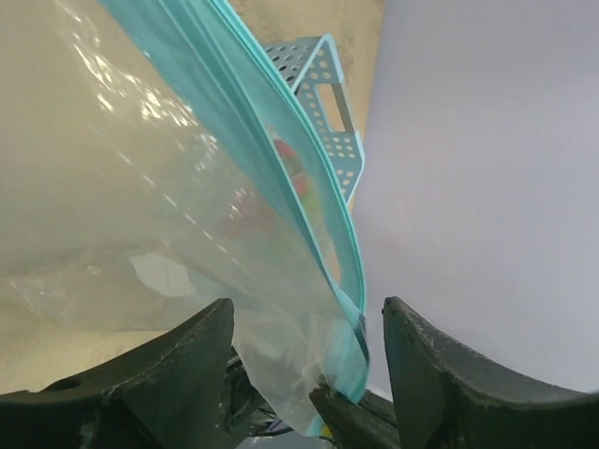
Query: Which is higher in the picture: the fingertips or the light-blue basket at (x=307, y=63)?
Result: In the picture, the light-blue basket at (x=307, y=63) appears higher than the fingertips.
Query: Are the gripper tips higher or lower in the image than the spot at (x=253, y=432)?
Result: The gripper tips are higher in the image.
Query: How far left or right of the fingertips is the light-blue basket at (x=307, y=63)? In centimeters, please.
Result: It comes to 1.1 cm left.
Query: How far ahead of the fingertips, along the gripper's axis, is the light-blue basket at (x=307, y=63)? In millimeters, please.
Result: The light-blue basket at (x=307, y=63): 288 mm.
